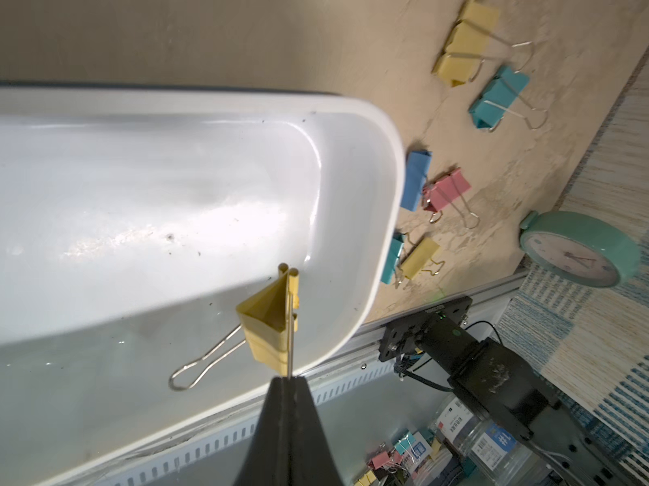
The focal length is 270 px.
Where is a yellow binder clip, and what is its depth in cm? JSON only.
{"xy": [267, 339], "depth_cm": 13.2}
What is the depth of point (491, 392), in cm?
32.9
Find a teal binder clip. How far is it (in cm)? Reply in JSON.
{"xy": [494, 102], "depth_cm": 26.2}
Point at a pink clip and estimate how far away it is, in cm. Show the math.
Pixel: (440, 193)
Edge pixels: (424, 203), (465, 179)
Apparent size = √((465 - 424)² + (203 - 179)²) = 48 px
Actual size ≈ 5.3 cm
Depth = focal length × actual size / apparent size = 270 × 5.3 / 48 = 29.8 cm
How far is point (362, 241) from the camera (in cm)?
17.9
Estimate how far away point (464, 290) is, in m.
0.462
